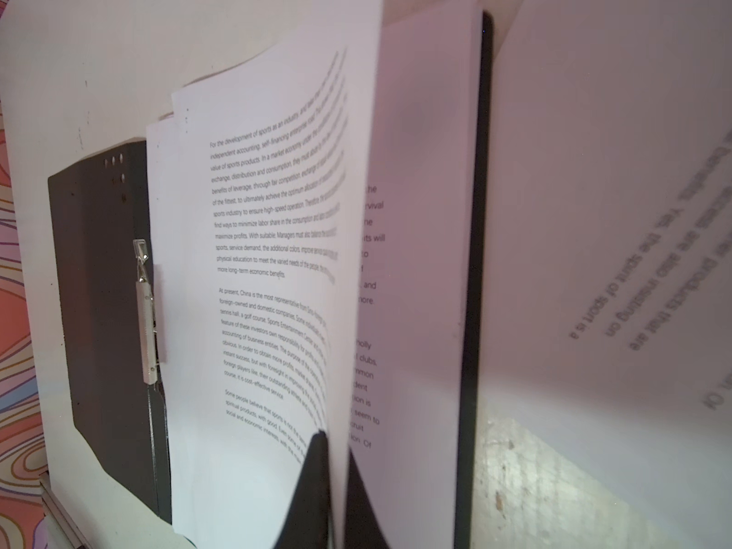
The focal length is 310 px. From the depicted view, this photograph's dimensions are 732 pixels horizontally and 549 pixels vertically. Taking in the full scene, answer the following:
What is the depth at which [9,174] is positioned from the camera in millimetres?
455

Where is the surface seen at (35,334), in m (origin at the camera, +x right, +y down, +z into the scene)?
(-0.533, 0.090, 0.429)

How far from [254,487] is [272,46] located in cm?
24.4

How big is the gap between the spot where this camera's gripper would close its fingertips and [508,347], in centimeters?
7.3

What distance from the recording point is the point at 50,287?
36.8 cm

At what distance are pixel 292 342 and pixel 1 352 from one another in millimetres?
659

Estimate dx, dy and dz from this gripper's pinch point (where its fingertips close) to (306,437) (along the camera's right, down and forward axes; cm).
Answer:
(-2.0, 3.3, 7.3)

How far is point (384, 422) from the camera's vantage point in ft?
0.472

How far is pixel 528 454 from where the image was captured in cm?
11.8

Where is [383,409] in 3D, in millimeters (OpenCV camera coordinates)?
(7, 58, 143)

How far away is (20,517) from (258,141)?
0.805 m

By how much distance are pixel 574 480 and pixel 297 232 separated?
142mm

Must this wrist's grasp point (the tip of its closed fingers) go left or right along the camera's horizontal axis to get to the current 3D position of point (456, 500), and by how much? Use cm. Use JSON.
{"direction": "right", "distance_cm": 5.0}

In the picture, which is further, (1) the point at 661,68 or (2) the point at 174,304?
(2) the point at 174,304

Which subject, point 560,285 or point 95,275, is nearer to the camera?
point 560,285

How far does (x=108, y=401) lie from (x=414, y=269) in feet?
1.162

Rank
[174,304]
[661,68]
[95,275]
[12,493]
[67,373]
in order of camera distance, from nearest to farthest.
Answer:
1. [661,68]
2. [174,304]
3. [95,275]
4. [67,373]
5. [12,493]

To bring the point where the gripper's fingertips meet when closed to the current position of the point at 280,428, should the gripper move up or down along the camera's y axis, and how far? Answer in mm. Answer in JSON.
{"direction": "down", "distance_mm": 35}

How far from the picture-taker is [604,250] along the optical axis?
103mm

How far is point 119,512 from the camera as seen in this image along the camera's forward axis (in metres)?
0.319

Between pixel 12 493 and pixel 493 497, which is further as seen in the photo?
pixel 12 493

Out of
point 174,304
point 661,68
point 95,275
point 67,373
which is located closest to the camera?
point 661,68

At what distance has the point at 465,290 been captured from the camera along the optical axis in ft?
0.400

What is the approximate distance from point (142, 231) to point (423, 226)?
0.225 metres

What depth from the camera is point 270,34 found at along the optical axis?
15.3 cm

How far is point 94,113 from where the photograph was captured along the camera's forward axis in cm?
26.1

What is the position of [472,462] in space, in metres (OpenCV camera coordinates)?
(0.041, 0.069, 0.127)
